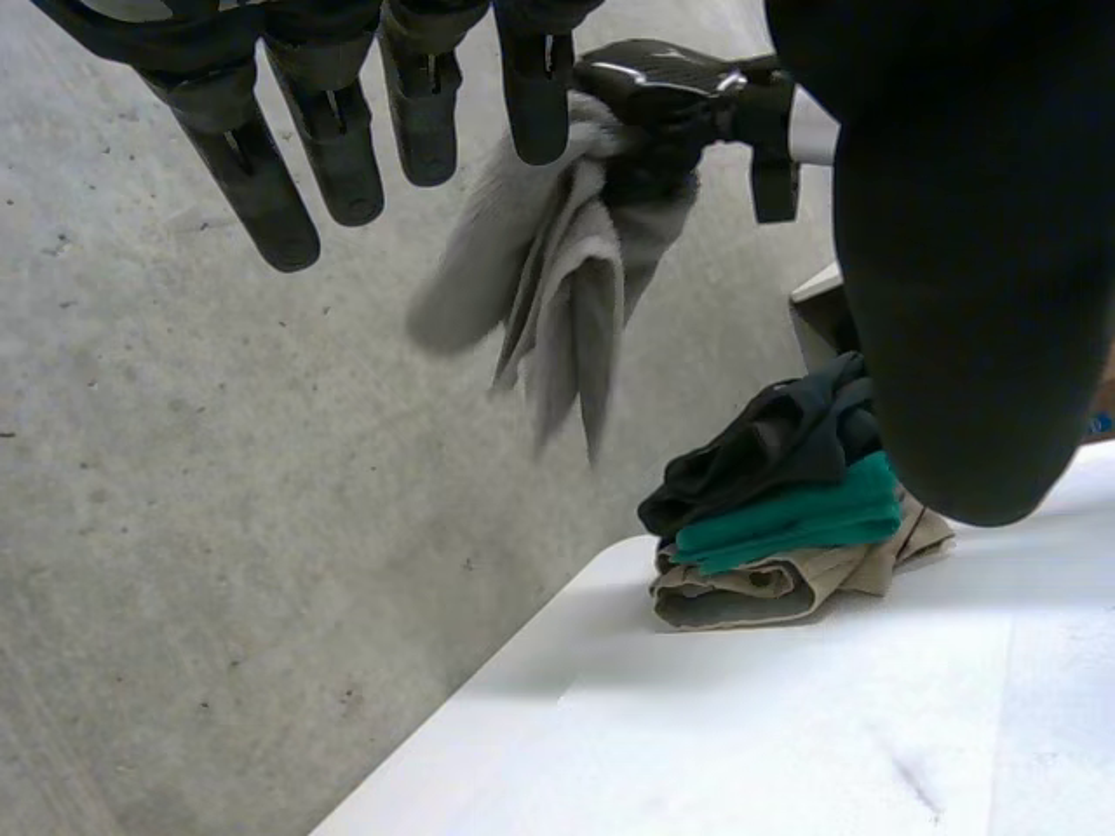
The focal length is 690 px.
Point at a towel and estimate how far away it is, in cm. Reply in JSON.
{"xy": [784, 587], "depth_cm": 56.6}
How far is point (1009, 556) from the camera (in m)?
0.510
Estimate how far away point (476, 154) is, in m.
1.019
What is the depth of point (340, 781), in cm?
64.8
